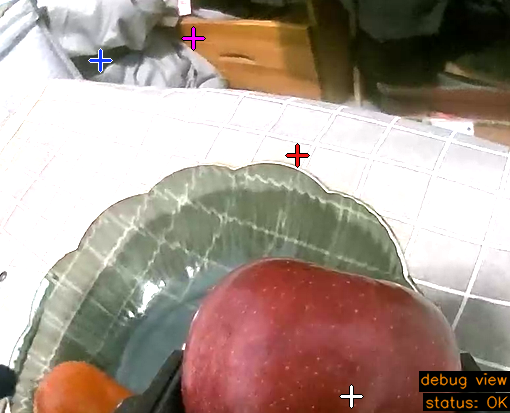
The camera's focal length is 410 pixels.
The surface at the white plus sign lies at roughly 7 centimeters from the camera.
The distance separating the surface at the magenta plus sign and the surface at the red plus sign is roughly 68 centimeters.
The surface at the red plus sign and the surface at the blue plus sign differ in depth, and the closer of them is the surface at the red plus sign.
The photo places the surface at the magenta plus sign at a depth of 84 centimeters.
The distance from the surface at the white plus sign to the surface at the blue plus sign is 80 centimeters.
